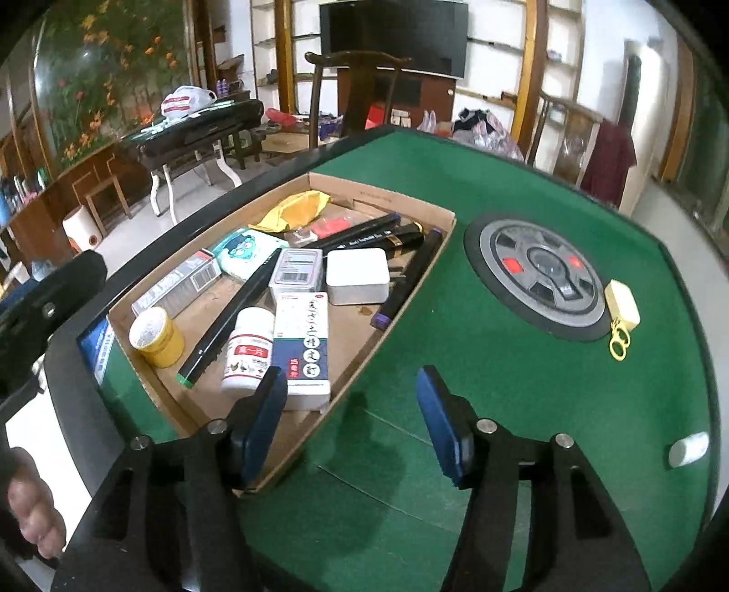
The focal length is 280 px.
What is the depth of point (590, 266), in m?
0.291
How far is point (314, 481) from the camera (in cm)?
14.8
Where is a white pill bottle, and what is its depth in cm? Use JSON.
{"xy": [248, 348], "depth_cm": 16.6}
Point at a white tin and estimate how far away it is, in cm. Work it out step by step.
Position in the image: (357, 282)
Endpoints: (326, 278), (389, 275)
Apparent size = sqrt((389 - 326)**2 + (278 - 275)**2) = 63 px
Physical size ~ 5.0 cm
Distance from the camera = focal length * physical size / apparent size = 280 * 5.0 / 63 = 22.2 cm
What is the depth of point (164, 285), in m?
0.216
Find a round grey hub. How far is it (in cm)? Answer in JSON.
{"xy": [541, 277], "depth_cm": 27.0}
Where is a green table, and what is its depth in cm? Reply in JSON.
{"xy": [500, 386], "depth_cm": 18.9}
